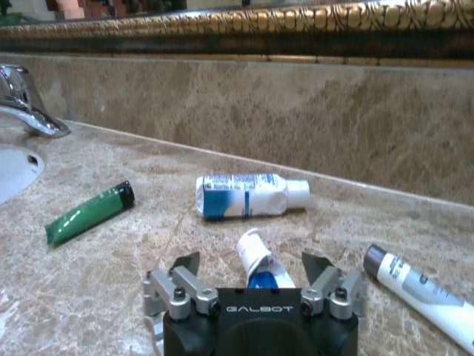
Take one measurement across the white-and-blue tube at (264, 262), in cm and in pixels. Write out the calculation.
Physical span ≈ 2.9 cm
Opposite edges: (246, 274), (275, 256)
Span in pixels = √((275 - 246)² + (274 - 256)²) = 34 px
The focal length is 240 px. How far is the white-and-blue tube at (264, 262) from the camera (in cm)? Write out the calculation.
Depth = focal length · physical span / span in pixels = 240 · 2.9 / 34 = 20.5 cm
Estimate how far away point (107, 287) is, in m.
0.232
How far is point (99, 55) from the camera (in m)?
0.520
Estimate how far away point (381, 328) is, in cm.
19.2
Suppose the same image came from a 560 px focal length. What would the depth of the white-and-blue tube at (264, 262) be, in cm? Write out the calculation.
Depth = focal length · physical span / span in pixels = 560 · 2.9 / 34 = 47.8 cm
